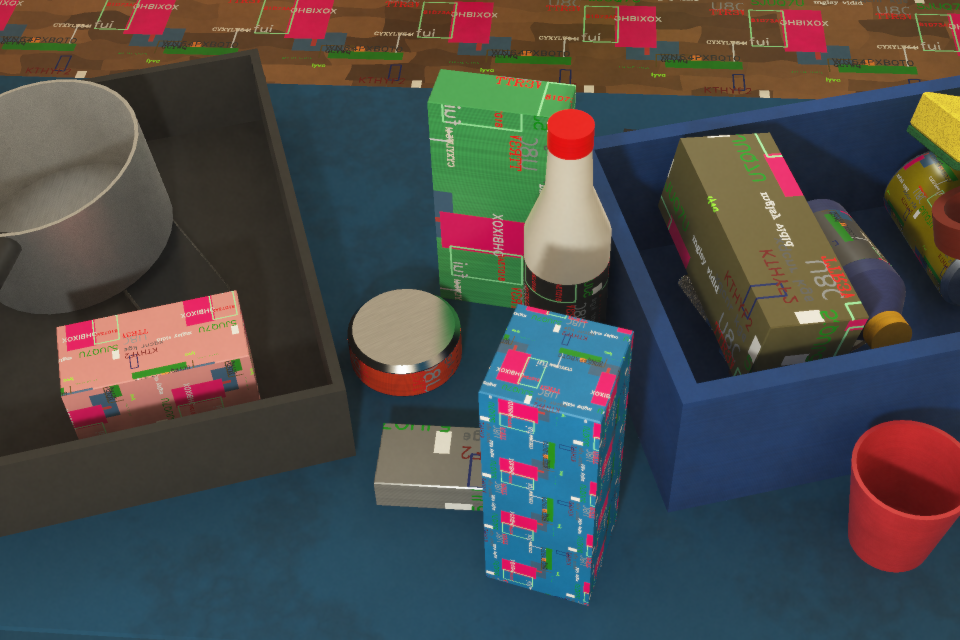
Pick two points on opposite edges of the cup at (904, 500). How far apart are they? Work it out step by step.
True span ≈ 10.0 cm
Endpoints: (904, 420), (904, 571)
Apparent span = 571 - 420 = 151 px
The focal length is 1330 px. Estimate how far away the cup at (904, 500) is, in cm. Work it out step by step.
Distance from the camera = focal length * true span / apparent span = 1330 * 10.0 / 151 = 88.1 cm
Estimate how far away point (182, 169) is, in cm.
116.8
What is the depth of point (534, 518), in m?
0.817
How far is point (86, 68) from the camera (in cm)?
264.5
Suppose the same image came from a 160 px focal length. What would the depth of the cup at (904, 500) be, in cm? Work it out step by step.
Distance from the camera = focal length * true span / apparent span = 160 * 10.0 / 151 = 10.6 cm
